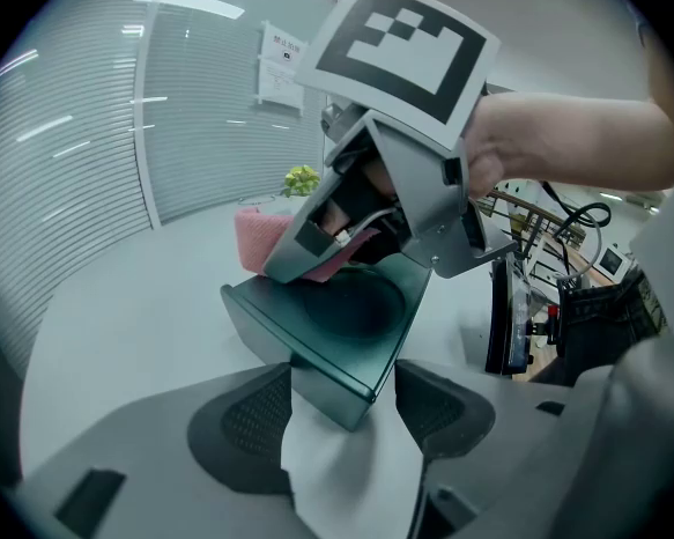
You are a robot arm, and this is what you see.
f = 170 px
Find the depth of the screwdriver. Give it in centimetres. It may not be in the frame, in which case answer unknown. unknown
